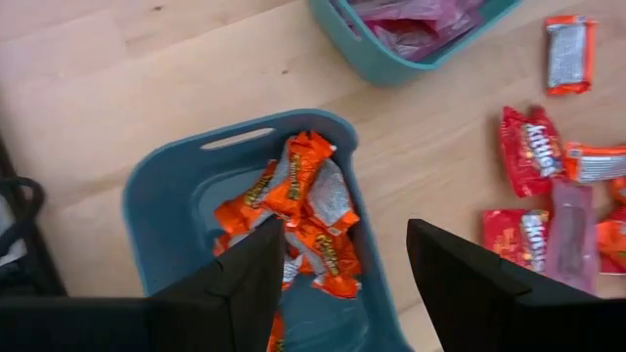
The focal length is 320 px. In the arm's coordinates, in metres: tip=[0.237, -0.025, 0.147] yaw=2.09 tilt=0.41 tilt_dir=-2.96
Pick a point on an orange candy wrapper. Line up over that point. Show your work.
Orange candy wrapper: at (309, 148)
Where the gripper would land: (306, 210)
Error right in the picture ≈ 0.001 m
Error up in the picture ≈ 0.044 m
Picture right, in the arm's axes = (cos(yaw), sin(yaw)) = (cos(2.09), sin(2.09)) = (-0.496, 0.868)
Picture up, in the arm's axes = (-sin(yaw), cos(yaw)) = (-0.868, -0.496)
Move = error right · picture right + error up · picture up = 0.001 · (-0.496, 0.868) + 0.044 · (-0.868, -0.496) = (-0.039, -0.021) m
New position = tip + move = (0.237, -0.025) + (-0.039, -0.021) = (0.198, -0.046) m
Distance to move = √((-0.039)² + (-0.021)²) = 0.044 m
Lined up to begin with (within 0.02 m)? 0.044 ≥ 0.02, so no
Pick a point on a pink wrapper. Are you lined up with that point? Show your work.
Pink wrapper: at (572, 252)
Where the gripper would land: (306, 210)
Error right in the picture ≈ 0.240 m
Error up in the picture ≈ -0.040 m
Picture right, in the arm's axes = (cos(yaw), sin(yaw)) = (cos(2.09), sin(2.09)) = (-0.496, 0.868)
Picture up, in the arm's axes = (-sin(yaw), cos(yaw)) = (-0.868, -0.496)
Move = error right · picture right + error up · picture up = 0.240 · (-0.496, 0.868) + (-0.040) · (-0.868, -0.496) = (-0.084, 0.228) m
New position = tip + move = (0.237, -0.025) + (-0.084, 0.228) = (0.153, 0.203) m
Distance to move = √((-0.084)² + 0.228²) = 0.243 m
Lined up (within 0.02 m)? 0.243 ≥ 0.02, so no
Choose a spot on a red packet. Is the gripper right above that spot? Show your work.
Red packet: at (529, 135)
Where the gripper would land: (306, 210)
Error right in the picture ≈ 0.201 m
Error up in the picture ≈ 0.064 m
Picture right, in the arm's axes = (cos(yaw), sin(yaw)) = (cos(2.09), sin(2.09)) = (-0.496, 0.868)
Picture up, in the arm's axes = (-sin(yaw), cos(yaw)) = (-0.868, -0.496)
Move = error right · picture right + error up · picture up = 0.201 · (-0.496, 0.868) + 0.064 · (-0.868, -0.496) = (-0.155, 0.143) m
New position = tip + move = (0.237, -0.025) + (-0.155, 0.143) = (0.082, 0.118) m
Distance to move = √((-0.155)² + 0.143²) = 0.211 m
Lined up (within 0.02 m)? 0.211 ≥ 0.02, so no
